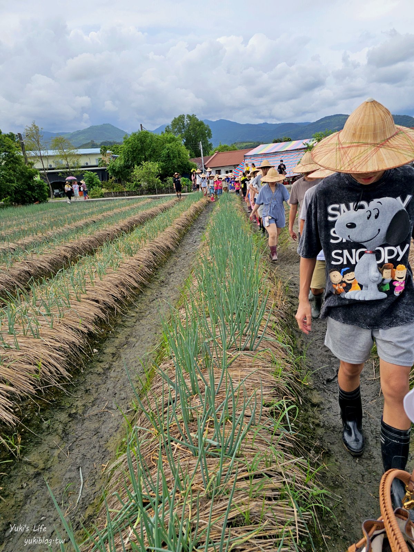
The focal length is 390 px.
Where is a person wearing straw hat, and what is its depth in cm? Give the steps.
Pixel: (321, 257)
Endpoints: (313, 172), (316, 318)
Size in pixels = √((316 - 313)² + (318 - 172)²) = 146 px
True size ≈ 148.3 cm
Distance from the camera = focal length · true size / size in pixels = 390 · 148.3 / 146 = 396.1 cm
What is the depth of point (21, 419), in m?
2.889
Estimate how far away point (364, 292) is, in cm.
216.0
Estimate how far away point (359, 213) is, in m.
2.135
